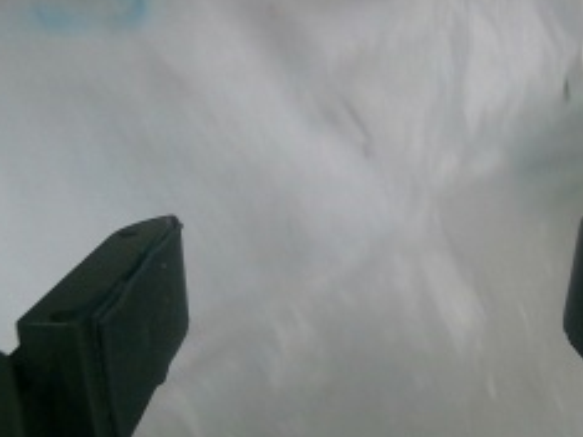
Looking from the camera, how much further away is point x=522, y=165 than point x=472, y=291 in inches?
Roughly 1.5 inches.
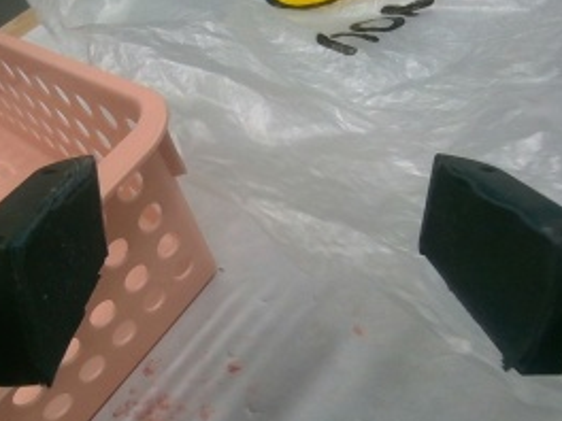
Looking from the camera, how much further away is point x=324, y=83 than point x=399, y=377 in inches?
Roughly 3.8 inches.
